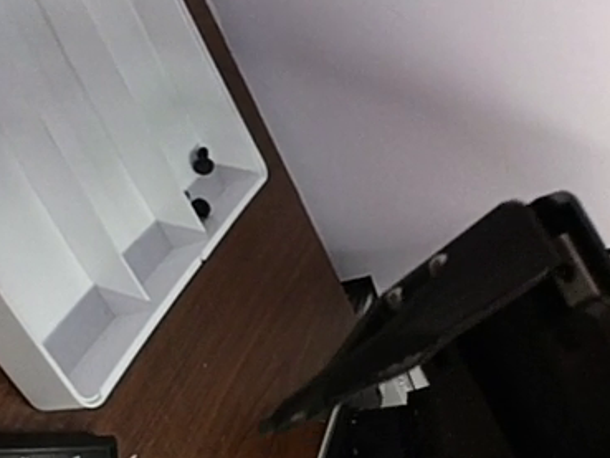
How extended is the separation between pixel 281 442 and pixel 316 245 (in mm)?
235

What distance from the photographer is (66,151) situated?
313 mm

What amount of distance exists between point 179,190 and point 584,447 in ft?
0.990

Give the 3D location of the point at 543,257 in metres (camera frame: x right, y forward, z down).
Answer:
(0.056, 0.124, 0.006)

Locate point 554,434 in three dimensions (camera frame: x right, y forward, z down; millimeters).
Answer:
(69, 135, 55)

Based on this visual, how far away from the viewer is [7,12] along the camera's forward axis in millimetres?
289

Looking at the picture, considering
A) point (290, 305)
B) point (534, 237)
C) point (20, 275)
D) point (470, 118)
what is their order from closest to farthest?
point (534, 237) → point (20, 275) → point (290, 305) → point (470, 118)

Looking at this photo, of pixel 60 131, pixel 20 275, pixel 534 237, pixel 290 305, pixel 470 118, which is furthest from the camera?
pixel 470 118

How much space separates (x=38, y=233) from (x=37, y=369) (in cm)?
8.4

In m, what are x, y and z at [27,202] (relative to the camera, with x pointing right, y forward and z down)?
(-0.152, 0.279, -0.016)

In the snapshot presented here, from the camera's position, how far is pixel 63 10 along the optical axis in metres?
0.332

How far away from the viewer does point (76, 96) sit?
33.3 centimetres

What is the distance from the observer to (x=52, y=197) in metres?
0.294

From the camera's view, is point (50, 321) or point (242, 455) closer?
point (50, 321)

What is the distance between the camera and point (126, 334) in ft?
0.932

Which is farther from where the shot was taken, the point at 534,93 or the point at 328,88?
the point at 328,88

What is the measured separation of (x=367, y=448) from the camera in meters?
0.529

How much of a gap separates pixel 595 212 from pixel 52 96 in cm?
55.2

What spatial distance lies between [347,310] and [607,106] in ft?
1.222

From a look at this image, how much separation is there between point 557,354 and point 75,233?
258mm

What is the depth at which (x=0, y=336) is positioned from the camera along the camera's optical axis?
0.738ft

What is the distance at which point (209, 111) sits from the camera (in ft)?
1.435

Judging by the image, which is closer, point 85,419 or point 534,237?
point 534,237
